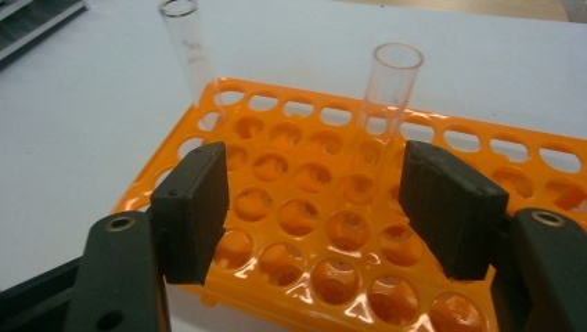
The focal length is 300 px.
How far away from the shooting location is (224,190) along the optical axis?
0.320 feet

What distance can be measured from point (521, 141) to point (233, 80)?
166 mm

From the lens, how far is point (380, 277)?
0.117 metres

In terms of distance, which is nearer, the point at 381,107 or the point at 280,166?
the point at 381,107

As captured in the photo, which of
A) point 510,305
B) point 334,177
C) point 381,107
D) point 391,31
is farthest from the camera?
point 391,31

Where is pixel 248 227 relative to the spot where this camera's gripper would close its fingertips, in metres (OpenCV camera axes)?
(-0.028, 0.021, 0.021)

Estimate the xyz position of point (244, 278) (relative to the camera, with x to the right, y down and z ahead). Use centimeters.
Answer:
(-1.9, 4.5, 12.0)

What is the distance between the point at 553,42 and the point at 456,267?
31.7cm

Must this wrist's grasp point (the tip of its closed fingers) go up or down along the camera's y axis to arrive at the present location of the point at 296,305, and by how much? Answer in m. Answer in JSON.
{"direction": "down", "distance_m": 0.046}

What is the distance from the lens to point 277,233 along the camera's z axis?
13.0 cm

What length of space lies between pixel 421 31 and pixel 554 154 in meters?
0.183

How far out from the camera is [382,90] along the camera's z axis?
0.095 metres

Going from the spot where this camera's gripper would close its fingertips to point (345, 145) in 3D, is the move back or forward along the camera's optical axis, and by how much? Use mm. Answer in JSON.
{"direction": "forward", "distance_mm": 44}

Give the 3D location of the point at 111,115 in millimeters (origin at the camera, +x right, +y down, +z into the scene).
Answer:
(-155, -43, 256)

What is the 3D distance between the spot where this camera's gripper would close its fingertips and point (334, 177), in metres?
0.035

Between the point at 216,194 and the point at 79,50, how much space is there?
33.5cm

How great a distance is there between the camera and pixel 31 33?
1.051ft

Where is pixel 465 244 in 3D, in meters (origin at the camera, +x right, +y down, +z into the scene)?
(0.041, 0.018, 0.070)

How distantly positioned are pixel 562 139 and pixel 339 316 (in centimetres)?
14.3

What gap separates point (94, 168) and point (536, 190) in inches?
10.71

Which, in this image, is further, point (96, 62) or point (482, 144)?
point (96, 62)

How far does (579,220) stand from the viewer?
126mm

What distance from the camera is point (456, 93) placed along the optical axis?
0.244 m

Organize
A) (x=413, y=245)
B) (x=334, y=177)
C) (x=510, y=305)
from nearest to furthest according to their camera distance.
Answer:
(x=510, y=305)
(x=413, y=245)
(x=334, y=177)

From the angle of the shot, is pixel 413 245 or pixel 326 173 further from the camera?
pixel 326 173

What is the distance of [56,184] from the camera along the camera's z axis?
0.706ft

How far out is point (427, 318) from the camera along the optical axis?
107 millimetres
